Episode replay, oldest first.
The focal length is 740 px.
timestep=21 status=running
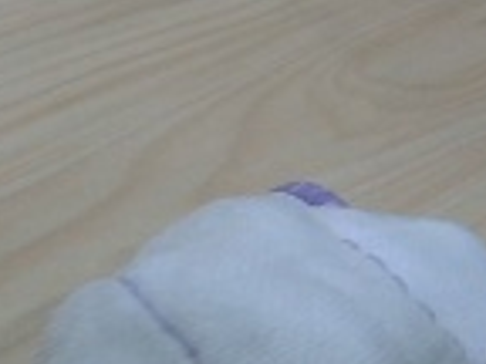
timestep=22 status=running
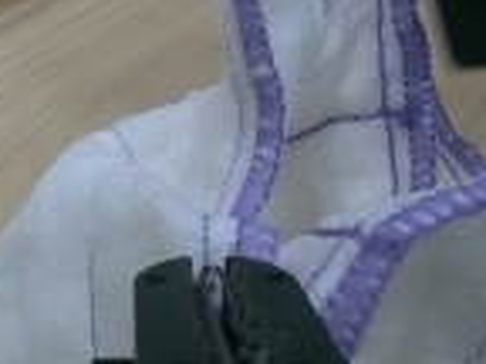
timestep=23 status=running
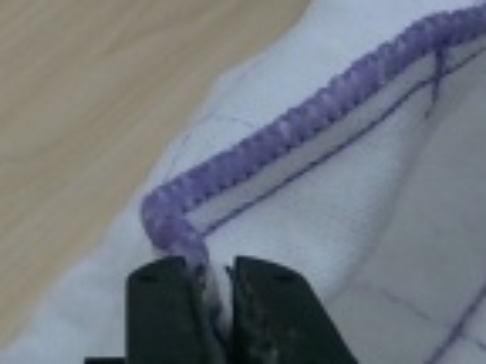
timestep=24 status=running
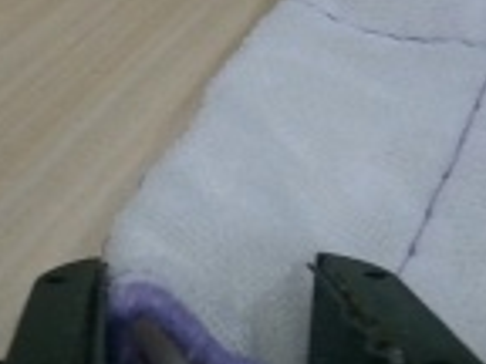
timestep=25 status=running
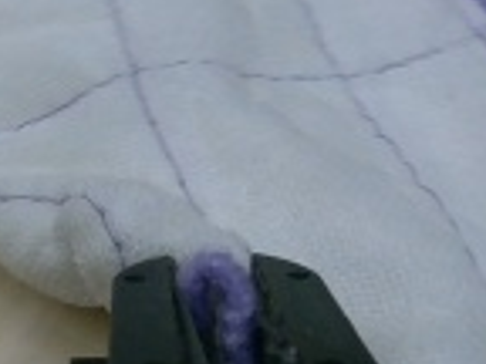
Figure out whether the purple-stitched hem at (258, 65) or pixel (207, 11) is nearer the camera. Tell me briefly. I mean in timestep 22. The purple-stitched hem at (258, 65), it seems.
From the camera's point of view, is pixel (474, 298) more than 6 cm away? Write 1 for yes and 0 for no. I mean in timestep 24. 1
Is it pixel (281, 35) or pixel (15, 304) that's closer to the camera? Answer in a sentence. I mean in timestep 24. Pixel (15, 304) is in front.
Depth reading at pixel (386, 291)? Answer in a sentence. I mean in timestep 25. It's about 10.5 cm away.
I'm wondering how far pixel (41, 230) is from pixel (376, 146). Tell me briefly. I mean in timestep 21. About 10.6 cm apart.
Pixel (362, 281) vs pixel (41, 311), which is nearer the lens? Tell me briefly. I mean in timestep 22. Looks like pixel (362, 281).
